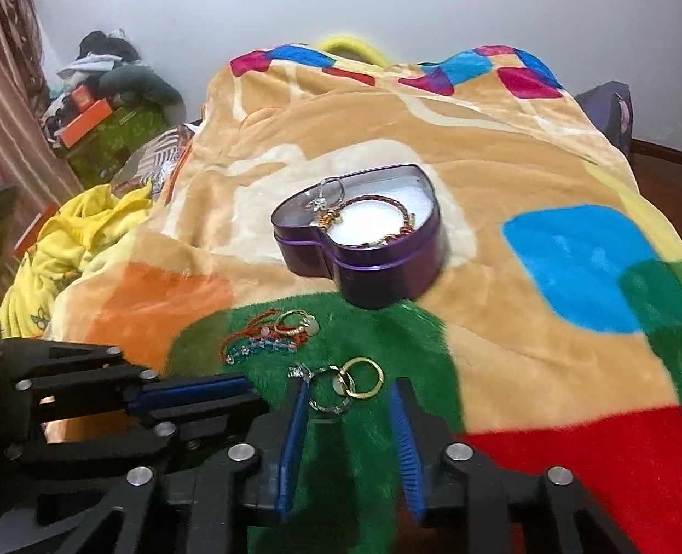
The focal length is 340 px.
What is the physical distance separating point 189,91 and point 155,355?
1.80 m

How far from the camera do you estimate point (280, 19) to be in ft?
3.74

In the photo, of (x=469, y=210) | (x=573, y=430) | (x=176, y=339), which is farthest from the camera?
(x=469, y=210)

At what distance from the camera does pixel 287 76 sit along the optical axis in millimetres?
552

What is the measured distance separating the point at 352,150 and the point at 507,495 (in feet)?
0.92

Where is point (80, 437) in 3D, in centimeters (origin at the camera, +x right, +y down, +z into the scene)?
(-14.4, 8.4, 12.8)

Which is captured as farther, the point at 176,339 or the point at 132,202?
the point at 132,202

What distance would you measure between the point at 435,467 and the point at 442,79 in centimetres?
73.1

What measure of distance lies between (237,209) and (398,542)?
0.858 feet

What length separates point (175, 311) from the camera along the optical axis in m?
0.20

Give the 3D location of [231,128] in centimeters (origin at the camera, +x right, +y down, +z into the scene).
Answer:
(-19.8, -27.5, 55.5)

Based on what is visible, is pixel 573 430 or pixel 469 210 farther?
pixel 469 210

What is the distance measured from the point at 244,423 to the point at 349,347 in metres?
0.06

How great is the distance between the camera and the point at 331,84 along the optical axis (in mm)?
522

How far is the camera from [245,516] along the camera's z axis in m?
0.06

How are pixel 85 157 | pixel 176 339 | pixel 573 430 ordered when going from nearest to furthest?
pixel 573 430
pixel 176 339
pixel 85 157

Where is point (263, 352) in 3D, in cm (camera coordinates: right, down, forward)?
(-4.0, 3.9, 16.8)

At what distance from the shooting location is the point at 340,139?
29.9 centimetres

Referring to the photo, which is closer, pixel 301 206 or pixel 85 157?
pixel 301 206

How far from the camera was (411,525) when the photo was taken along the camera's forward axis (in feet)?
0.31

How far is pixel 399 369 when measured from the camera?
0.453 ft

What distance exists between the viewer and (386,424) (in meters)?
0.12
